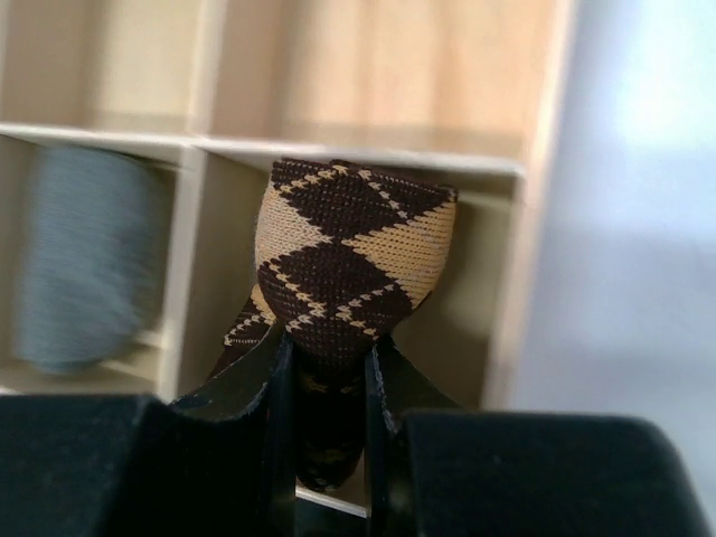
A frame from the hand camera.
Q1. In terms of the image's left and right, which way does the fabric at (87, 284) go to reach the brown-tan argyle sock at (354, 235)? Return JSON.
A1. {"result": "right"}

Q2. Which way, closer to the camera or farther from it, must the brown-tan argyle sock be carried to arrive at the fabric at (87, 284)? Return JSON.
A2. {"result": "farther"}

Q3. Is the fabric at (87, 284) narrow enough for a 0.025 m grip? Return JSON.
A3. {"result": false}

